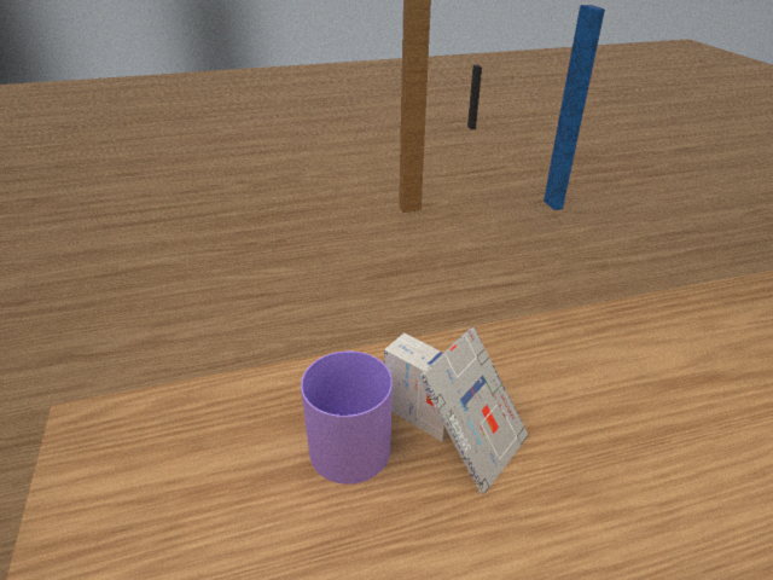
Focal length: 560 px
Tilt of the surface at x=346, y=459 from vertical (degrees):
1°
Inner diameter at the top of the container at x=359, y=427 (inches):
4 inches
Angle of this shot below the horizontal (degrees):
36°
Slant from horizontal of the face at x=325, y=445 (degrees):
89°
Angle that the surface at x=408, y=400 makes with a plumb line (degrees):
0°
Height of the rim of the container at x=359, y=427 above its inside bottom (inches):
4 inches
